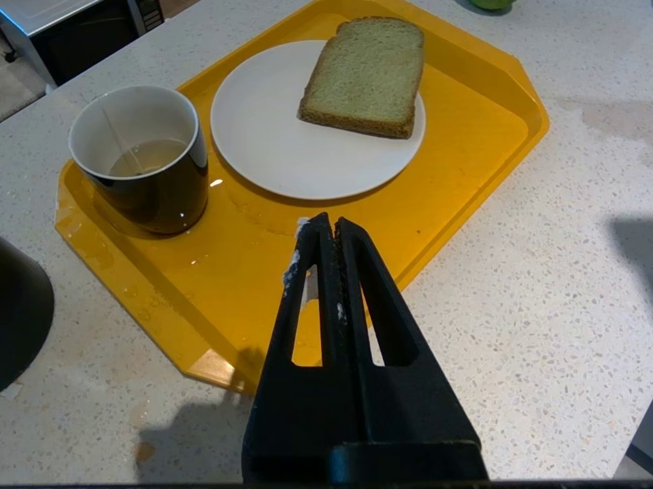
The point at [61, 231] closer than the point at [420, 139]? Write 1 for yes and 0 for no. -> 1
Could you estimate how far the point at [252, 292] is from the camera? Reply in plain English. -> Looks like 0.346 m.
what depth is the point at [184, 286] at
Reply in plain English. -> Depth: 0.346 m.
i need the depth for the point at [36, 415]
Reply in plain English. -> Around 0.292 m.
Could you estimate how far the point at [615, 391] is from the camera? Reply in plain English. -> Its depth is about 0.329 m.
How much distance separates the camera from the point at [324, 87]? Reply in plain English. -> 0.423 m or so.
